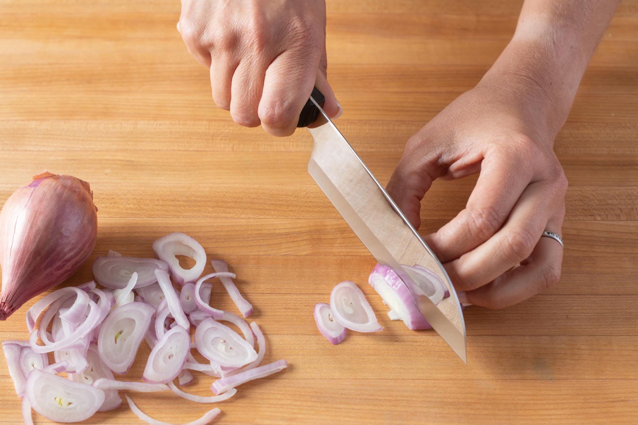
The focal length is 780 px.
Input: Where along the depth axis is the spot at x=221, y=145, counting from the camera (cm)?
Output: 48.5 centimetres.
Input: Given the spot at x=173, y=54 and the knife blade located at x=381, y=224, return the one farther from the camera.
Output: The spot at x=173, y=54.
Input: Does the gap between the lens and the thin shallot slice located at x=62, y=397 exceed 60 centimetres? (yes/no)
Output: No.
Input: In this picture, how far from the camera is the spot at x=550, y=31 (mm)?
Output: 464 millimetres.
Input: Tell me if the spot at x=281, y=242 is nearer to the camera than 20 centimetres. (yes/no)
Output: No.
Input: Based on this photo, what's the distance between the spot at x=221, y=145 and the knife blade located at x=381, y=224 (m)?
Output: 0.136 metres.
